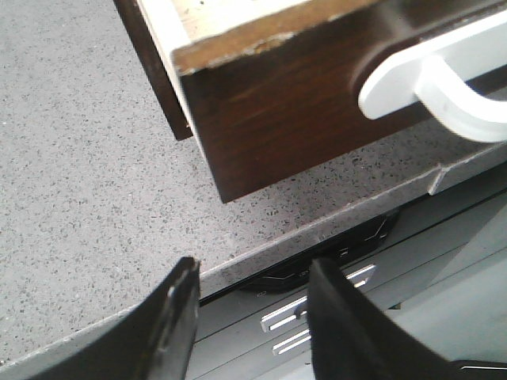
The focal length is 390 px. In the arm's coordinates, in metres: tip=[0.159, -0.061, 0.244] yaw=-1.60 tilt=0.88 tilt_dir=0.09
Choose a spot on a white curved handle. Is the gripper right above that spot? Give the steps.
White curved handle: at (474, 116)
Spot straight below the gripper: (278, 342)
Error right in the picture ≈ 0.065 m
Error up in the picture ≈ 0.042 m
Picture right, in the arm's axes = (cos(yaw), sin(yaw)) = (cos(-1.60), sin(-1.60)) = (-0.029, -1.000)
Picture up, in the arm's axes = (-sin(yaw), cos(yaw)) = (1.000, -0.029)
Move = error right * picture right + error up * picture up = 0.065 * (-0.029, -1.000) + 0.042 * (1.000, -0.029) = (0.040, -0.066) m
Target = tip + move = (0.159, -0.061) + (0.040, -0.066) = (0.199, -0.127) m
Length of the move = sqrt(0.040^2 + (-0.066)^2) = 0.077 m
Lined up (within 0.02 m)? 0.077 >= 0.02, so no
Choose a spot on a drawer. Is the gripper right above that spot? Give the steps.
Drawer: at (261, 79)
Spot straight below the gripper: (278, 342)
Error right in the picture ≈ 0.007 m (measured in the arm's xy plane; from this camera angle, the point appears left of the landing spot)
Error up in the picture ≈ 0.046 m
Picture right, in the arm's axes = (cos(yaw), sin(yaw)) = (cos(-1.60), sin(-1.60)) = (-0.029, -1.000)
Picture up, in the arm's axes = (-sin(yaw), cos(yaw)) = (1.000, -0.029)
Move = error right * picture right + error up * picture up = 0.007 * (-0.029, -1.000) + 0.046 * (1.000, -0.029) = (0.046, -0.008) m
Target = tip + move = (0.159, -0.061) + (0.046, -0.008) = (0.205, -0.069) m
Length of the move = sqrt(0.046^2 + (-0.008)^2) = 0.047 m
Lined up (within 0.02 m)? 0.047 >= 0.02, so no
